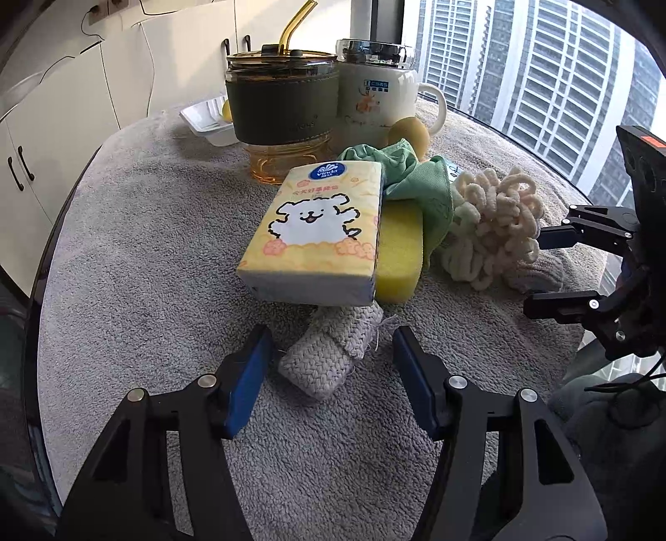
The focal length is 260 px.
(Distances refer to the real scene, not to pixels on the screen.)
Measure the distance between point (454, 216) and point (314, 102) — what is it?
12.0 centimetres

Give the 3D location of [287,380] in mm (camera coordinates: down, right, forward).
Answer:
(54, -20, 111)

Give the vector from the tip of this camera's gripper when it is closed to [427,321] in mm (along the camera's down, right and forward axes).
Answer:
(-5, 53, 0)

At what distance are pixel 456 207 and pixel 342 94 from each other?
0.14 metres

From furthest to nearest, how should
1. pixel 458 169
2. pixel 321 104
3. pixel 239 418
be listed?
pixel 458 169 → pixel 321 104 → pixel 239 418

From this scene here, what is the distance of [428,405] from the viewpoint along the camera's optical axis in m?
0.07

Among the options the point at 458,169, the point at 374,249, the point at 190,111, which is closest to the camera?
the point at 374,249

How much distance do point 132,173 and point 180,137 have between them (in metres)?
0.10

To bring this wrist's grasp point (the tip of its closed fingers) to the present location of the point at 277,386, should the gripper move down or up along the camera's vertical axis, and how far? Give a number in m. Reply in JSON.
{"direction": "down", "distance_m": 0.021}

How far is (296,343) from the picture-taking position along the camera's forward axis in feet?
0.35

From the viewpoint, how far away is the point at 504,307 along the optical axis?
0.14 meters

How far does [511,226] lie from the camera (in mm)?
116

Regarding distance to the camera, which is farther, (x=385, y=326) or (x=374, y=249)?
(x=385, y=326)

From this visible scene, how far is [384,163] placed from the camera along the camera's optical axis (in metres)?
0.14

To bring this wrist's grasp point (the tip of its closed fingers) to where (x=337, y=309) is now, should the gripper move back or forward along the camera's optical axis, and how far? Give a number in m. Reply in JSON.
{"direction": "back", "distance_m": 0.019}

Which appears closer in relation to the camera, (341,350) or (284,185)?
(341,350)

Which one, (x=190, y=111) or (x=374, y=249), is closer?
(x=374, y=249)

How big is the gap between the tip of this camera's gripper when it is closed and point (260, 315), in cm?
3.8

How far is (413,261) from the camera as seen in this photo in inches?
4.64

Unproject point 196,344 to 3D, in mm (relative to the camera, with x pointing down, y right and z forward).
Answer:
(42, -71, 119)

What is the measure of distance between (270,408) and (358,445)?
43 mm

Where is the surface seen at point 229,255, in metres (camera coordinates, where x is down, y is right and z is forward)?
(-0.007, -0.065, 0.155)

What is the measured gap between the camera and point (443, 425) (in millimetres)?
58

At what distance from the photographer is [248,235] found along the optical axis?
0.558 feet

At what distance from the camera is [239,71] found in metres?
0.13

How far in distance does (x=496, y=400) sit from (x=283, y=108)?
19.2 centimetres

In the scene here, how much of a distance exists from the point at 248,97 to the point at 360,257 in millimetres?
140
